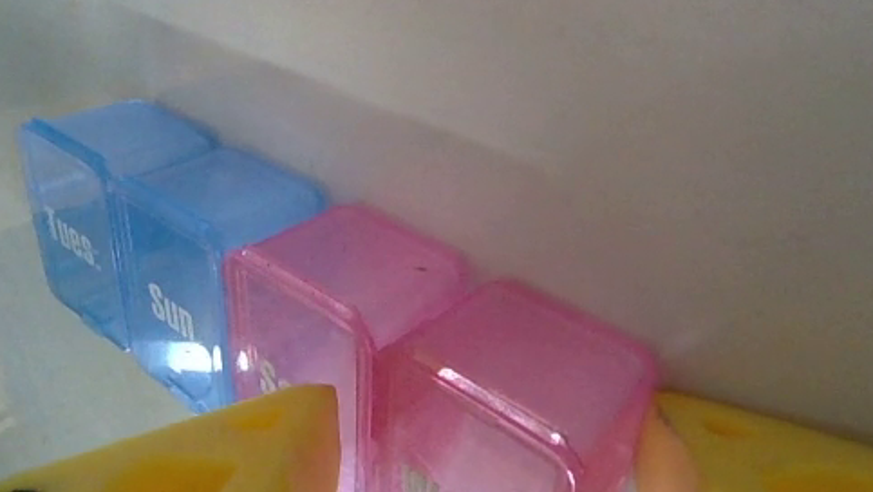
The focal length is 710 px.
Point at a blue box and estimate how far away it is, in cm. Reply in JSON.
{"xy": [76, 152], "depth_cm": 11.5}
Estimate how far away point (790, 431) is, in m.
0.076
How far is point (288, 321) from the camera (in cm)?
9.1
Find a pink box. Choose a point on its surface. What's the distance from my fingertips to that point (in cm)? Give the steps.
Where the fingertips would meet: at (494, 417), depth ≈ 9.4 cm
Pink box: at (514, 397), depth ≈ 7.4 cm
Ahead = object depth - fingertip depth = 7.4 - 9.4 = -2.0 cm
Right of the fingertips ≈ 0.2 cm
Down from the fingertips ≈ -0.9 cm
Straight-line distance = √(ahead² + right² + down²) = √((-2.0)² + 0.2² + (-0.9)²) = 2.2 cm
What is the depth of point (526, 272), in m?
0.095
